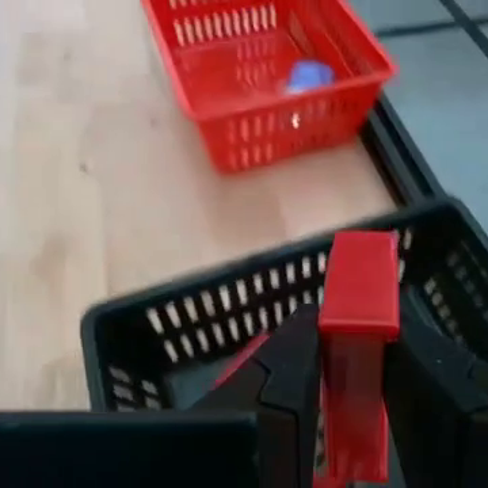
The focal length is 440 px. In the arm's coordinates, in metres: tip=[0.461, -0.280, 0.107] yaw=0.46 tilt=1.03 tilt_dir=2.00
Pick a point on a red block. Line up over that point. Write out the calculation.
Red block: at (359, 290)
Going straight down, the gripper lands at: (345, 322)
Error right in the image ≈ 0.001 m
Error up in the image ≈ -0.002 m
Image right, in the arm's axes = (cos(yaw), sin(yaw)) = (cos(0.46), sin(0.46)) = (0.896, 0.444)
Image up, in the arm's axes = (-sin(yaw), cos(yaw)) = (-0.444, 0.896)
Move = error right · image right + error up · image up = 0.001 · (0.896, 0.444) + (-0.002) · (-0.444, 0.896) = (0.002, -0.001) m
New position = tip + move = (0.461, -0.280) + (0.002, -0.001) = (0.463, -0.281) m
Length of the move = √(0.002² + (-0.001)²) = 0.002 m
Lined up to begin with (within 0.02 m)? 0.002 < 0.02, so yes
